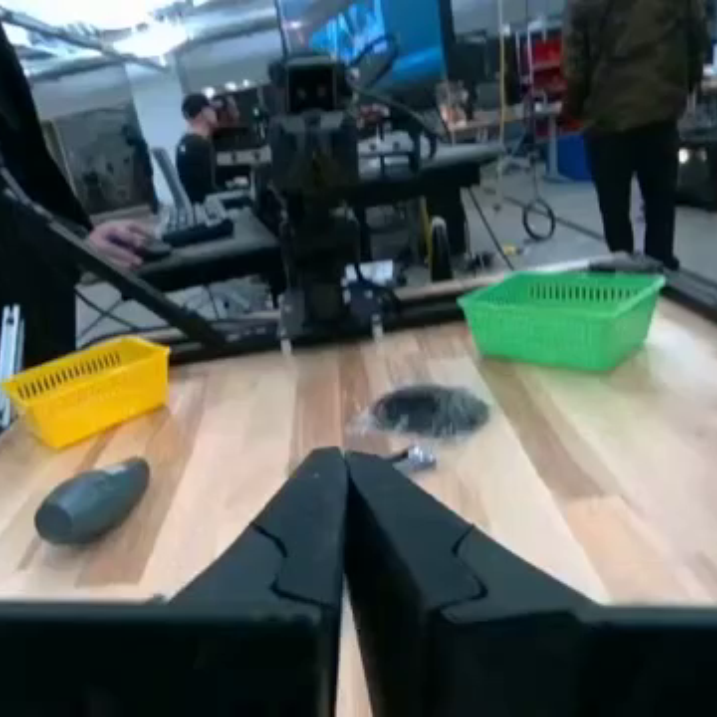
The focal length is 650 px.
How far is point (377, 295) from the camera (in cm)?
78.6
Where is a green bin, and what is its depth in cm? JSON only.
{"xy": [552, 319], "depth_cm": 55.8}
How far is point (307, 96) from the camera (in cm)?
60.0
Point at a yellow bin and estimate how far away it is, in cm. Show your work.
Position in the image: (96, 387)
Opposite edges: (25, 417), (168, 356)
Apparent size = √((168 − 25)² + (417 − 356)²) = 155 px
True size ≈ 14.7 cm
Distance = focal length × true size ÷ apparent size = 650 × 14.7 ÷ 155 = 61.6 cm
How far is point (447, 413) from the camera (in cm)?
53.8
